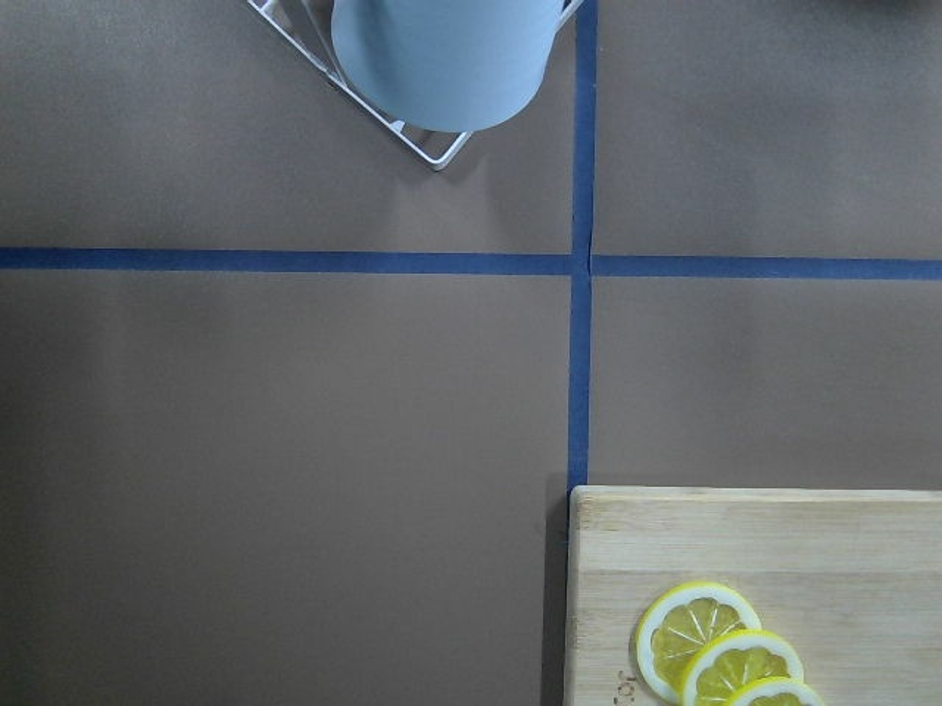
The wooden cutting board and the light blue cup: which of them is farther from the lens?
the wooden cutting board
